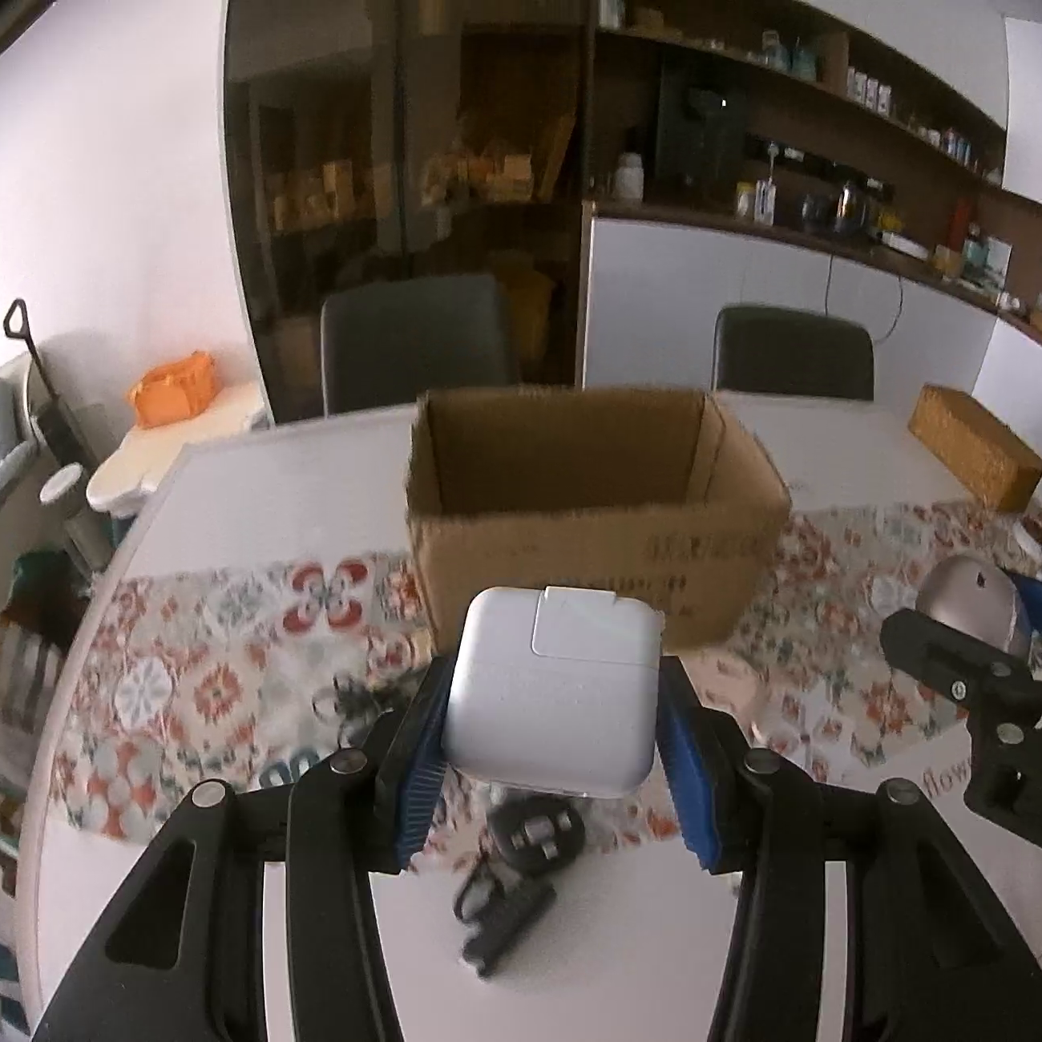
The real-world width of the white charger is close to 0.041 meters.
